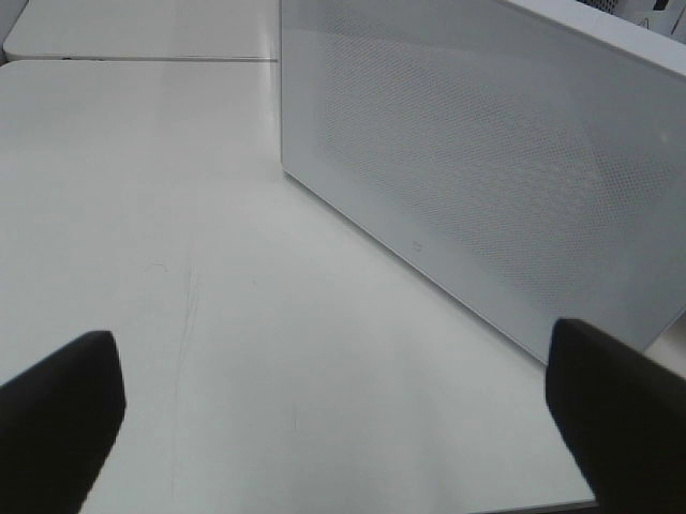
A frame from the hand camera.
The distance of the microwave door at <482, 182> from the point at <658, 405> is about 0.286 metres.
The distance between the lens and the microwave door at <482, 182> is 0.361 metres.
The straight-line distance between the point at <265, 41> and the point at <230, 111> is 0.172 metres.
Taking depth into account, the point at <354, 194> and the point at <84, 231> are 0.251 metres apart.
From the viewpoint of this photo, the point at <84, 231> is 0.491 metres away.
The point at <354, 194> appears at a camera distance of 0.479 metres.
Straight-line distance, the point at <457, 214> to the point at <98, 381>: 0.320 metres.
